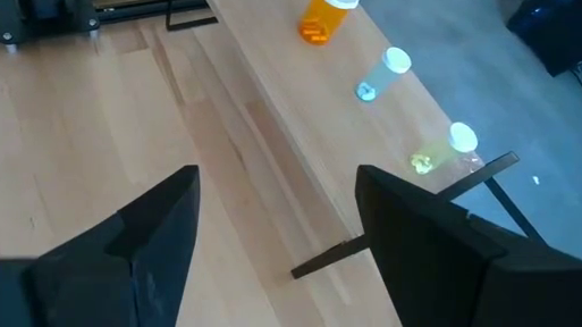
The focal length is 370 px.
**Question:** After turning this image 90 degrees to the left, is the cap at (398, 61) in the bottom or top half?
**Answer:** top

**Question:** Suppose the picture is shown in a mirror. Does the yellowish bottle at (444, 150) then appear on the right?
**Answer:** no

